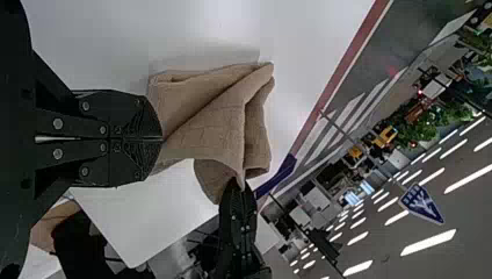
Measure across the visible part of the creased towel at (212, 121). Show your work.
Actual size ≈ 19.2 cm
Edges: (210, 71), (217, 202)
Apparent size = sqrt((217 - 210)^2 + (202 - 71)^2) = 131 px
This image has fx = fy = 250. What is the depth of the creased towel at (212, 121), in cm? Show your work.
Depth = focal length * actual size / apparent size = 250 * 19.2 / 131 = 36.6 cm
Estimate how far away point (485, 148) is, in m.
6.116
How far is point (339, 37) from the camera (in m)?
0.509
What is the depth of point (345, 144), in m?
7.534
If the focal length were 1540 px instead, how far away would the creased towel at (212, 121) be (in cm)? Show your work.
Depth = focal length * actual size / apparent size = 1540 * 19.2 / 131 = 225.7 cm
